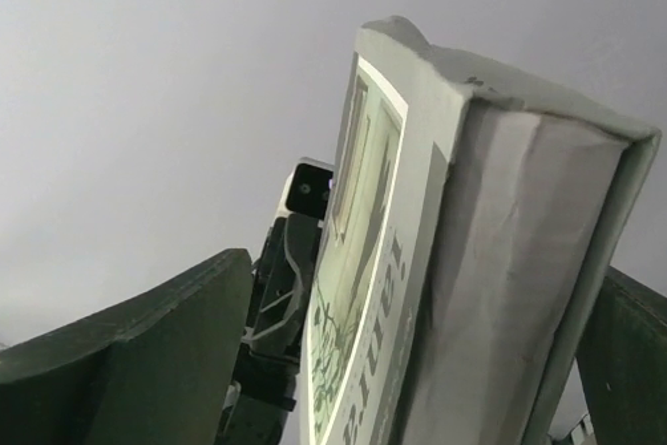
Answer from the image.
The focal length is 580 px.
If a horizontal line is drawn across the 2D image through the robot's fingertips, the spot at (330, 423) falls below it.
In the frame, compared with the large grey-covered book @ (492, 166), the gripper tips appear lower.
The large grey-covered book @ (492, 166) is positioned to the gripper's right.
